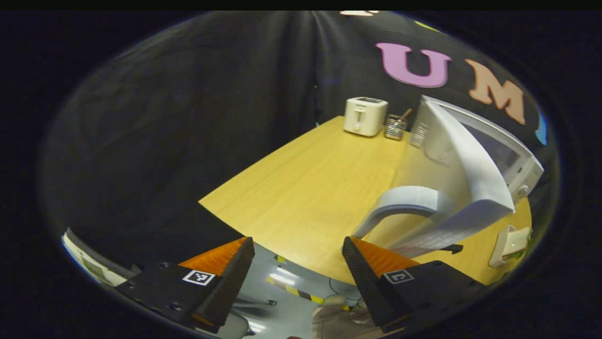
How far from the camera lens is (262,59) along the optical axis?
451mm

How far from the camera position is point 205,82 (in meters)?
0.367

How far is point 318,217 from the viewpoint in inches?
11.64

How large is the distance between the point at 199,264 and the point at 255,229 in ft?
0.665

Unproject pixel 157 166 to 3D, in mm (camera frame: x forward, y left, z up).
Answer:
(358, 395, 18)

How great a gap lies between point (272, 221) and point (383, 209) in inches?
8.87

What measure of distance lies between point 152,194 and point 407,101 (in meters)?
0.993

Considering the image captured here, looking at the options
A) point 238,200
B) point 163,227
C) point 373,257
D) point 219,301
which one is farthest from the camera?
point 163,227

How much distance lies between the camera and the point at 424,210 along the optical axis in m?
0.089

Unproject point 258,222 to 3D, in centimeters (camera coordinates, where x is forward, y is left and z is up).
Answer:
(28.8, 7.5, -10.7)

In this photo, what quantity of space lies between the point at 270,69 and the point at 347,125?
0.350 m

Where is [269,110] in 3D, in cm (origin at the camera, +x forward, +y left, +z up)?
(59.1, 11.2, 24.6)

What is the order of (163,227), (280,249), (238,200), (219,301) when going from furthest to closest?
1. (163,227)
2. (238,200)
3. (280,249)
4. (219,301)

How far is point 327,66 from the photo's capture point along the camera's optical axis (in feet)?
2.101

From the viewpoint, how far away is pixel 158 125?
320mm

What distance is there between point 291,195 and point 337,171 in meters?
0.132

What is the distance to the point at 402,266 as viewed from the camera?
0.265ft

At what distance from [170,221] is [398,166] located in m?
0.737

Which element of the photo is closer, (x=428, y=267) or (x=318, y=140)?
(x=428, y=267)

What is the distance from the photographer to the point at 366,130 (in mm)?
549

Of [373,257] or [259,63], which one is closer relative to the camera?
[373,257]

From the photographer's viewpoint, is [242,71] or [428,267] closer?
[428,267]

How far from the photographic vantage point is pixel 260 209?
314 mm
